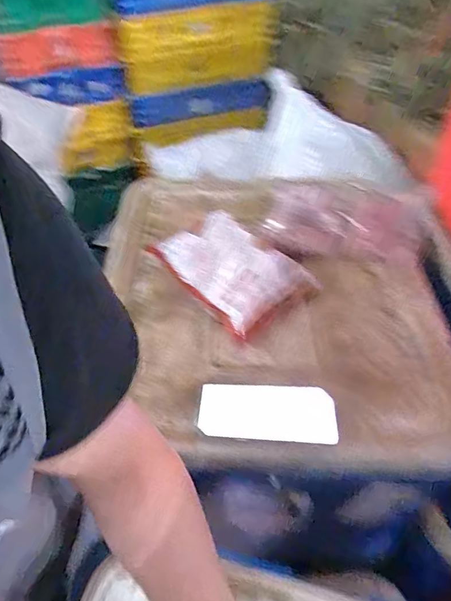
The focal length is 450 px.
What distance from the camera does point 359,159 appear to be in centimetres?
151.3

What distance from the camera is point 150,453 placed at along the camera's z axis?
348mm

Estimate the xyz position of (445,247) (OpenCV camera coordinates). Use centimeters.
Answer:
(36.8, -8.2, 80.6)

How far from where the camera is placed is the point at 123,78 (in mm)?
1904

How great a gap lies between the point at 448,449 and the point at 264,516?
26.1 centimetres

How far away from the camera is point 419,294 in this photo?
2.526 ft

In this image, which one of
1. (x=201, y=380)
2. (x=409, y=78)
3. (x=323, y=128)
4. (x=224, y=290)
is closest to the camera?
(x=201, y=380)

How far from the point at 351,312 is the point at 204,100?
58.57 inches

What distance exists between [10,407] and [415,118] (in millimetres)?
1645

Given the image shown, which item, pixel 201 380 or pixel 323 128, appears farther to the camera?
pixel 323 128

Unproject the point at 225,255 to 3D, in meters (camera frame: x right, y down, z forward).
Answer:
(-0.003, -0.063, 0.693)

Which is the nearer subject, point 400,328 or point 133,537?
point 133,537

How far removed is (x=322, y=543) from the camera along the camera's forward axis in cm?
65.0

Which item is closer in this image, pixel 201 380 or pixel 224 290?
pixel 201 380

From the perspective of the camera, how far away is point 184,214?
2.908 ft

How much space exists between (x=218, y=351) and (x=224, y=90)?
148.4 cm

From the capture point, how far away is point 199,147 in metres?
1.676

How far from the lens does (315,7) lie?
2.061 meters

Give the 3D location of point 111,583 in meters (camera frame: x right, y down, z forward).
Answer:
(-0.119, 0.296, 0.429)

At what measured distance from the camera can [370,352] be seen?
26.25 inches

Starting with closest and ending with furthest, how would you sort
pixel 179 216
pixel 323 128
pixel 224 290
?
pixel 224 290 → pixel 179 216 → pixel 323 128

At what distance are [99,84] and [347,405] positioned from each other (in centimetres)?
181.7

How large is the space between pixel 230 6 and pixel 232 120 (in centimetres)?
37.9
